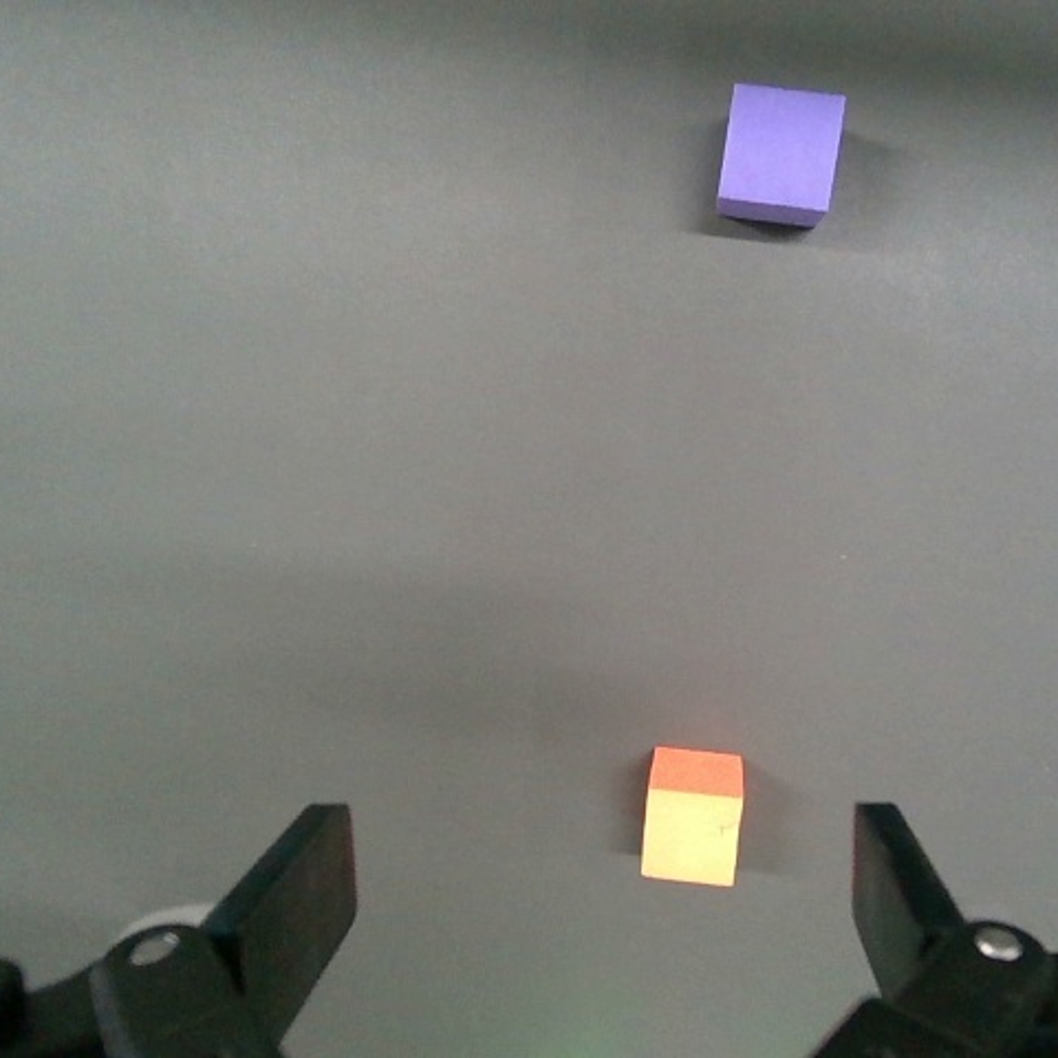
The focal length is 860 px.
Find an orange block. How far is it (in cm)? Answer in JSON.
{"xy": [693, 816], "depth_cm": 54.5}
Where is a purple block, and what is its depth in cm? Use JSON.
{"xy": [781, 153], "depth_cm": 46.4}
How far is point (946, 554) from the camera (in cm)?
55.3
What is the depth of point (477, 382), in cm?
55.7
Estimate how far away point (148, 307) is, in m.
0.566
